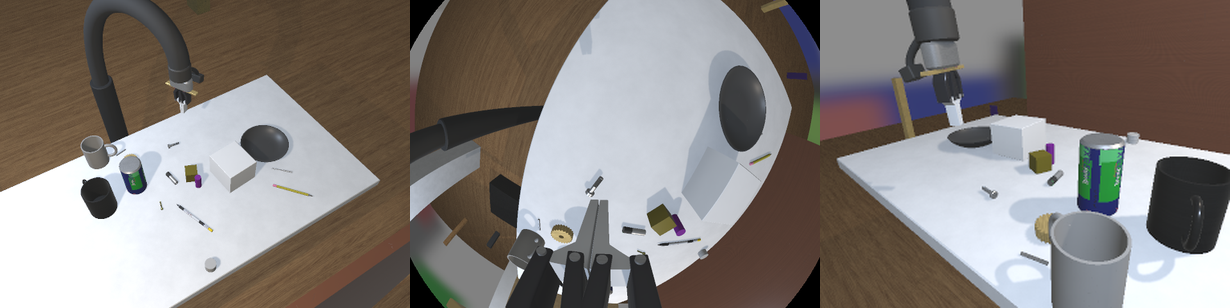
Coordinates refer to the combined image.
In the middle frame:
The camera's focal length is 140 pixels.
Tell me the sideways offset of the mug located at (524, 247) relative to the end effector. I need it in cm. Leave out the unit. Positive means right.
-19.0
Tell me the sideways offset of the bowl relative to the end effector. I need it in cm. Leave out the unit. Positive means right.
26.6
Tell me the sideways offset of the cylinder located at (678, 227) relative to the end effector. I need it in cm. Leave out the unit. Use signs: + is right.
13.5
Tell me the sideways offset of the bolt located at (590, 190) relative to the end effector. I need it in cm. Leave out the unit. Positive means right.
-3.0
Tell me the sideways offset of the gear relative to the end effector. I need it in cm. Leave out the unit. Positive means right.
-9.7
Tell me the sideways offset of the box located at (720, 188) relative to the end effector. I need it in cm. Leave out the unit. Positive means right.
16.4
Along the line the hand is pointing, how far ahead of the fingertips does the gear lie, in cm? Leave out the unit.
12.1
